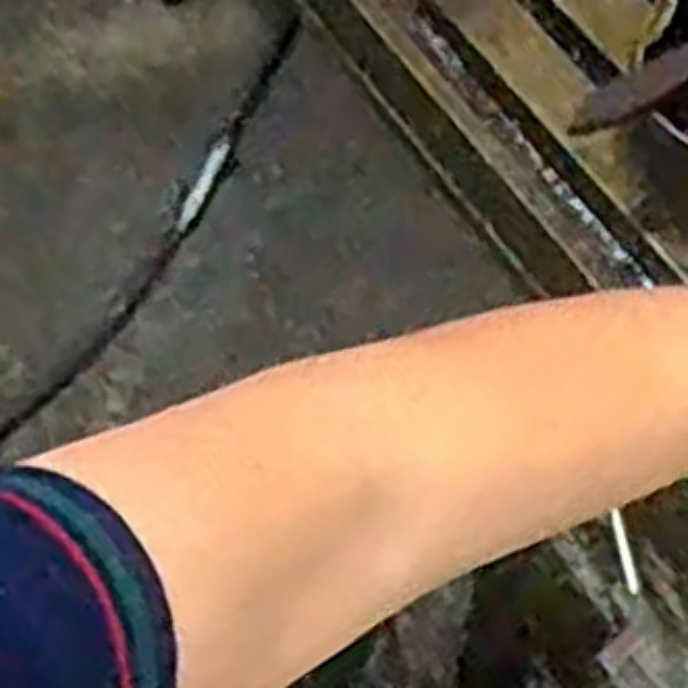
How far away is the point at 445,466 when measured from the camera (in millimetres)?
323

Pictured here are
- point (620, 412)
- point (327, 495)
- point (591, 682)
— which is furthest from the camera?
point (591, 682)

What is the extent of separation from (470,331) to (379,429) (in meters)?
0.044

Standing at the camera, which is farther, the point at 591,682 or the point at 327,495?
the point at 591,682

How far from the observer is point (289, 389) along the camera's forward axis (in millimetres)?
316

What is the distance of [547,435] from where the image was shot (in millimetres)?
336

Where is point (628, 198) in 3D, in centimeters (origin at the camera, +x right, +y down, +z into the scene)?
(11.6, -5.9, 53.6)

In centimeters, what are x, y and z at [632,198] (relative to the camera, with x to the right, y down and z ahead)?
(11.7, -5.9, 53.5)

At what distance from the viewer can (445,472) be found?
323mm

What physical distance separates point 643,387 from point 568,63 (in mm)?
309

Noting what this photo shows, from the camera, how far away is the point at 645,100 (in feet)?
1.610

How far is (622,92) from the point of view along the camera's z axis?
0.492 m

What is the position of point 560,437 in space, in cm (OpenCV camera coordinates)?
(5.5, 2.4, 33.7)

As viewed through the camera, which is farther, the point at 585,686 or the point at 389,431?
the point at 585,686

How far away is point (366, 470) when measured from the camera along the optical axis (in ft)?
1.027

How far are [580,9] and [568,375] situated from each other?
0.324 metres

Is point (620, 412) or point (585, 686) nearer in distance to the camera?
point (620, 412)

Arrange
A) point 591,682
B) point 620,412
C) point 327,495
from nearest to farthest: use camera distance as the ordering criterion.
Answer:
point 327,495 → point 620,412 → point 591,682

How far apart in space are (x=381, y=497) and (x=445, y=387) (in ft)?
0.106

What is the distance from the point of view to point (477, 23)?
60.4cm

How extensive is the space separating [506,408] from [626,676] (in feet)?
1.078

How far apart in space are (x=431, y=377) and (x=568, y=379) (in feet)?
0.131

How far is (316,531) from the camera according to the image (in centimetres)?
30.8
